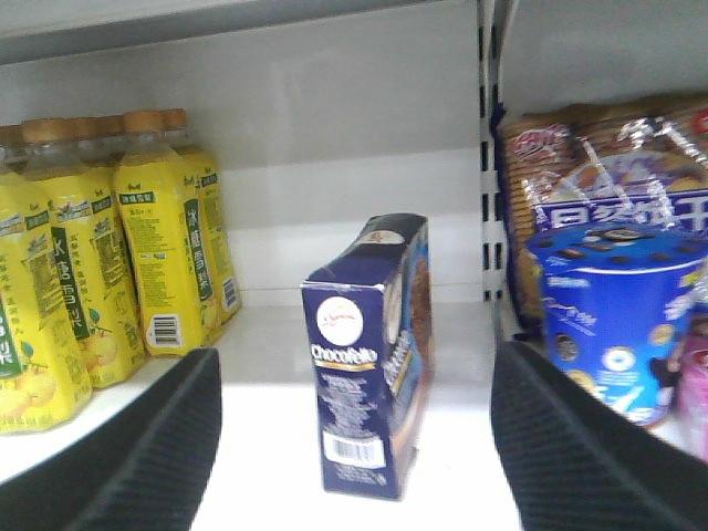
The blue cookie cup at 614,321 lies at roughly 294 millimetres from the camera.
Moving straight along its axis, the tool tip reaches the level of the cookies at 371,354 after 122 millimetres.
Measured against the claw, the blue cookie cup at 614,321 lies right.
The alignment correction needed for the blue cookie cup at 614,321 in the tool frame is 140 millimetres to the right and 71 millimetres down.
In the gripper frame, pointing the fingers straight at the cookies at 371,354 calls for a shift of 9 millimetres to the right and 69 millimetres down.
